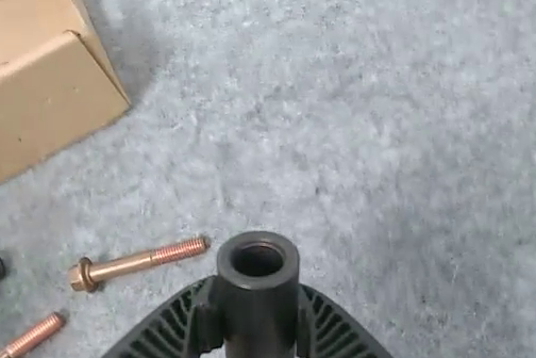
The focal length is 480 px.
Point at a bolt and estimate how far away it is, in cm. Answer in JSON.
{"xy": [86, 276], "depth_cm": 26.2}
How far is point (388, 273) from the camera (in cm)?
24.8
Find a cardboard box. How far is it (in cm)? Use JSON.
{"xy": [27, 82], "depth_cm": 26.9}
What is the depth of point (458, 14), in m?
0.311
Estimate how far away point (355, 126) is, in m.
0.289
